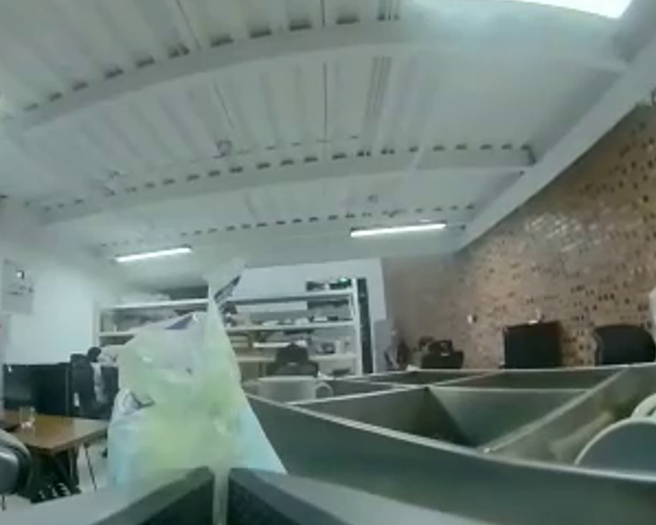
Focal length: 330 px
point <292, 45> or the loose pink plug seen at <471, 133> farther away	not in this picture
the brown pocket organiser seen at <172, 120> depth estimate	not in view
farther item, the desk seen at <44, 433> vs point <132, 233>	point <132, 233>
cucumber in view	no
